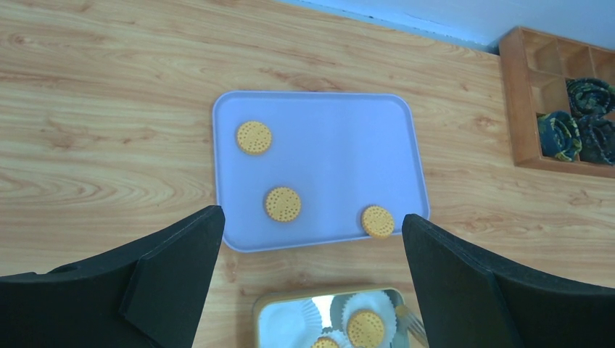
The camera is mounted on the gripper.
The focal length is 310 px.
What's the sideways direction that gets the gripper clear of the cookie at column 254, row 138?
right
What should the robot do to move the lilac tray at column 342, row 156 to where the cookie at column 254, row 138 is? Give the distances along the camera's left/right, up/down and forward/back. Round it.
left: 12 cm, up: 2 cm, back: 4 cm
